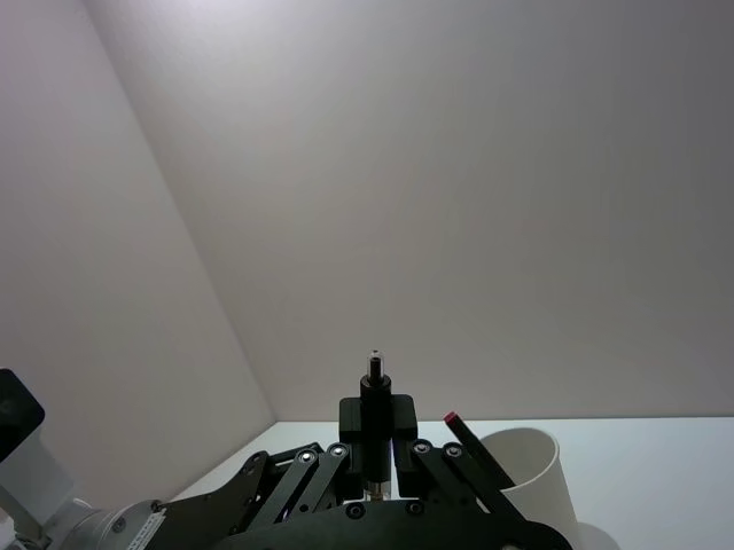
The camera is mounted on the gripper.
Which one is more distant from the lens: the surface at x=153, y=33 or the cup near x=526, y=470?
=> the surface at x=153, y=33
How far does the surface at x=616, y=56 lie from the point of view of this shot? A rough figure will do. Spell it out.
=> forty-three centimetres
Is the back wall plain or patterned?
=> plain, no pattern
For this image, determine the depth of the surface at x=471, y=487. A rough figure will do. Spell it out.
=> fourteen centimetres
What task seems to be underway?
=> The gripper seems to be moving pens into or out of a cup.
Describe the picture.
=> A black robot gripper holds a dark pen-like object upright near a white cup with a red-ended dark stick in it, on a white surface with plain walls behind.
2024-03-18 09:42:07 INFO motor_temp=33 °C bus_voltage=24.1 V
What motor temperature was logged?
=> 33 °C
